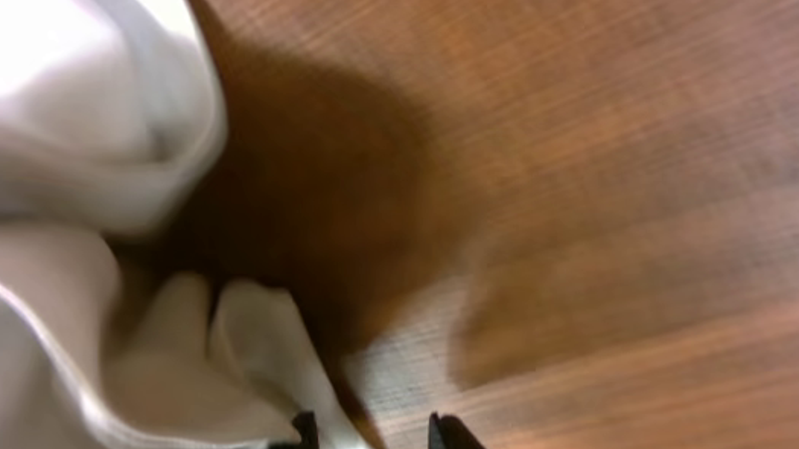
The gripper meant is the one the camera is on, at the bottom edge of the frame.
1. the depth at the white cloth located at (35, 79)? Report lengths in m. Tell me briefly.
0.089m from the camera.
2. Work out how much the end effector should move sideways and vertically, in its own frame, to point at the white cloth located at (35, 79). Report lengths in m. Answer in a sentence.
Move the gripper 0.064m left and 0.063m up.
